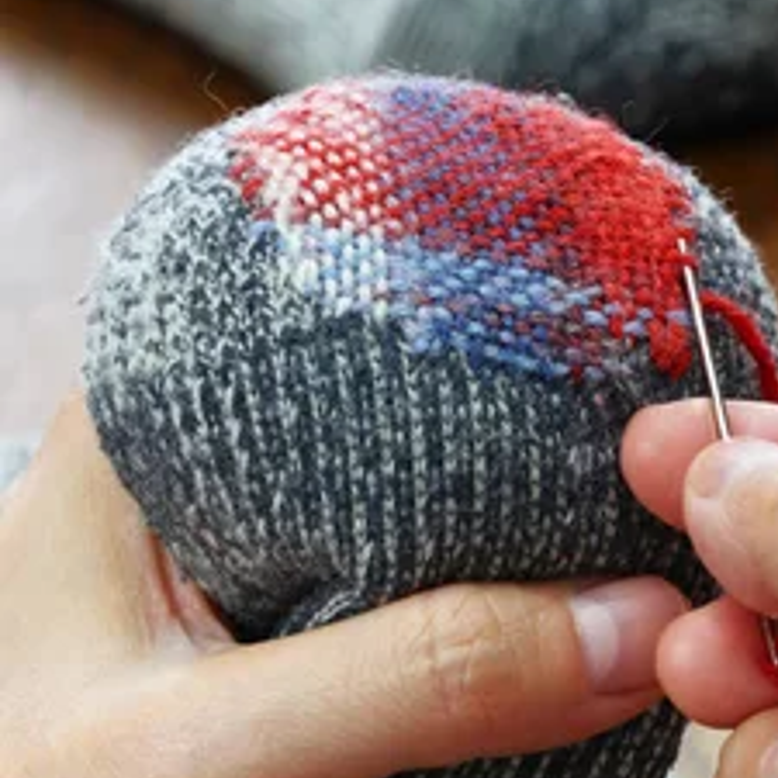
| true distance the spot at pixel column 371, row 392 to the darning needle at column 717, row 406 (meters) | 0.040 |
| the darning needle at column 717, row 406 camera range (meters) | 0.389 |
| the spot at pixel column 568, row 157 range from camera (meters) | 0.402 |
| the spot at pixel column 738, row 330 range from camera (meters) | 0.403 |
